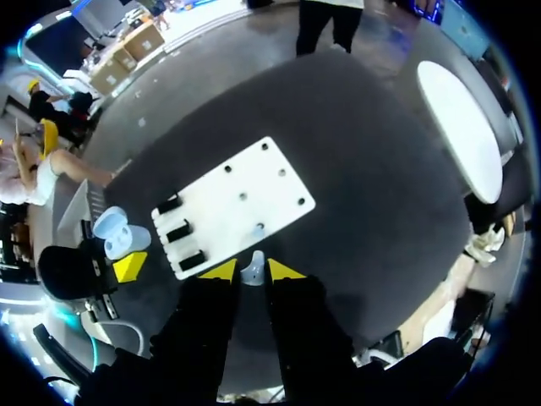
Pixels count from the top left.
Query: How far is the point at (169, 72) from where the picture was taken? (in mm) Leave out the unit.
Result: 1550
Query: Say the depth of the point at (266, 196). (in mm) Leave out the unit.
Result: 305
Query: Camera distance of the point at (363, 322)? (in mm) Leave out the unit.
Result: 232
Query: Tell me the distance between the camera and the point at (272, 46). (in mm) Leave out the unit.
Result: 1354
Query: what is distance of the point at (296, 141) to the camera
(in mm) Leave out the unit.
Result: 322
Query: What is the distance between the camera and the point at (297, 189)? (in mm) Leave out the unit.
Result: 299
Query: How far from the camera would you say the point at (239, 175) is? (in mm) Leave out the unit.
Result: 322
